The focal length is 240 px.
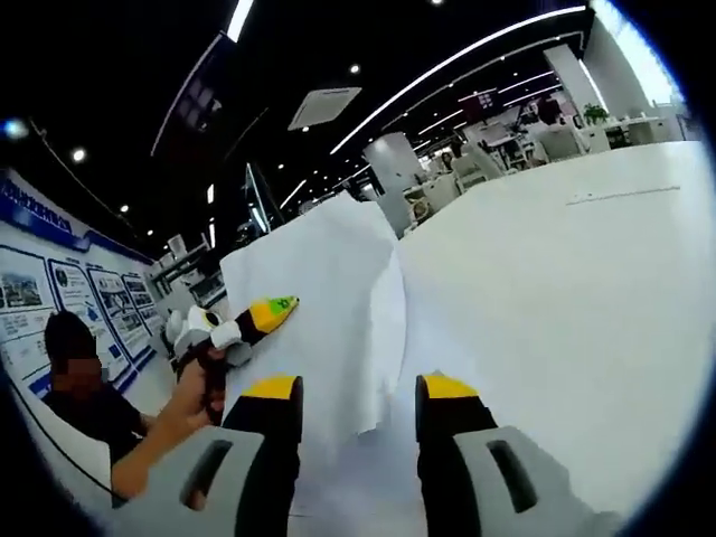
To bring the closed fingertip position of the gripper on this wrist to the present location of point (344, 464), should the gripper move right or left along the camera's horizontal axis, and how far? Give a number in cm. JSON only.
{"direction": "left", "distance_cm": 2.1}

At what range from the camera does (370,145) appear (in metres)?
5.269

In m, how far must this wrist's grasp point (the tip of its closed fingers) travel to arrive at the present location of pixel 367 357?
0.061

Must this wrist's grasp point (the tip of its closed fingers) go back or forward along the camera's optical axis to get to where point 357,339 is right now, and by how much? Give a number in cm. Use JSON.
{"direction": "forward", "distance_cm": 6.8}

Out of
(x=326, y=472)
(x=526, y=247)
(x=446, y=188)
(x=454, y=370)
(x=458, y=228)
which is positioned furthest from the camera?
(x=446, y=188)

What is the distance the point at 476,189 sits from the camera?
2.809ft

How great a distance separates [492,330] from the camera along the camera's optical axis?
0.174 metres

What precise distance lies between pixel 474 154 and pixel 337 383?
70.69 inches

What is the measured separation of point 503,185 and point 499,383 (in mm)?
787

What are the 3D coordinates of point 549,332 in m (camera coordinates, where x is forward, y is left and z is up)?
(0.130, -0.145, -0.047)

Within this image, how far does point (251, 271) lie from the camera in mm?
275

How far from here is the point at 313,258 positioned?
24.7cm

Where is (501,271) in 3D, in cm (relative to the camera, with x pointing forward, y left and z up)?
(24.6, -17.2, 0.0)

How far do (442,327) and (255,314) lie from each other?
0.603 feet

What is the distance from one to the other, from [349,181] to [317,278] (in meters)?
5.411

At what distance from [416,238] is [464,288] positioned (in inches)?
13.40

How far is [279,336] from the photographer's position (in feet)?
0.724

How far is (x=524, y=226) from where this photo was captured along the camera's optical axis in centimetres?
31.3

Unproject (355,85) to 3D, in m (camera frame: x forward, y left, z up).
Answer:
(2.629, 0.052, 2.696)

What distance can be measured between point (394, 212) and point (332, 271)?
193.6cm

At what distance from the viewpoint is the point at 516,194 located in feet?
1.634

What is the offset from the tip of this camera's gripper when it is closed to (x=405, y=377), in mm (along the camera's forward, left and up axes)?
(54, -28, -34)

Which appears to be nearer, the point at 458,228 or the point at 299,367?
the point at 299,367

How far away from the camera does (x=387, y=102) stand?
3692mm

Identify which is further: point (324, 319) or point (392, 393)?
point (324, 319)

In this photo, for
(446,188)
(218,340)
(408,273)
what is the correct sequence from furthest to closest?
(446,188) → (408,273) → (218,340)
